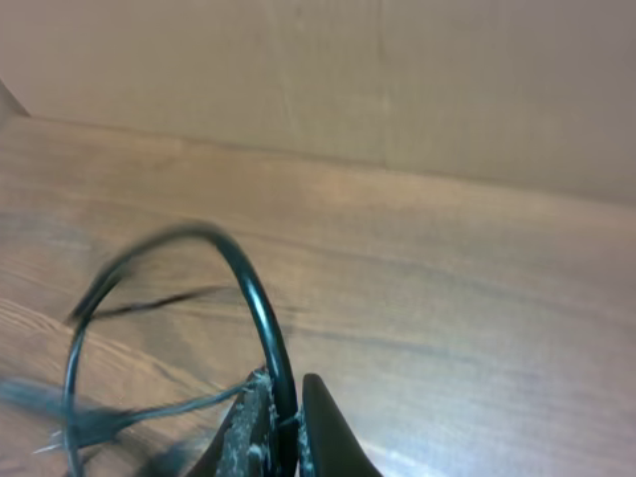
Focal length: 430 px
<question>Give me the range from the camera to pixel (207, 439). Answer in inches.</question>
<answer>Its depth is about 18.4 in.</answer>
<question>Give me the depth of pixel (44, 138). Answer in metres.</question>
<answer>Looks like 0.869 m.</answer>
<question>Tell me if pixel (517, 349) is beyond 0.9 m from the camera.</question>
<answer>No.</answer>
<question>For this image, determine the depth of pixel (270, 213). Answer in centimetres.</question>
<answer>Estimated at 64.1 cm.</answer>
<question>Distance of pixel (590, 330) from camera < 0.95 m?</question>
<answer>Yes.</answer>
